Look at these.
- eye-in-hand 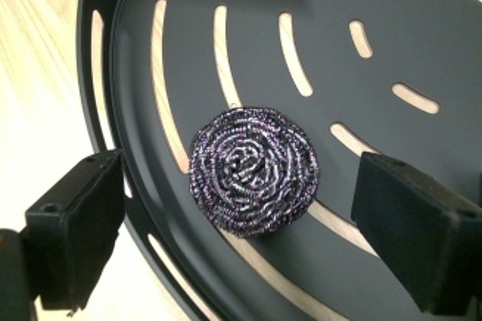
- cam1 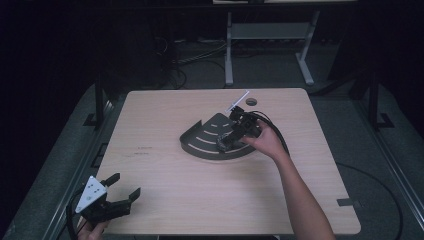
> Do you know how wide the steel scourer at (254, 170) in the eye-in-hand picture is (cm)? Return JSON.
{"result_cm": 5.4}
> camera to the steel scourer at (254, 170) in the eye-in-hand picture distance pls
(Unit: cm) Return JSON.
{"result_cm": 13.4}
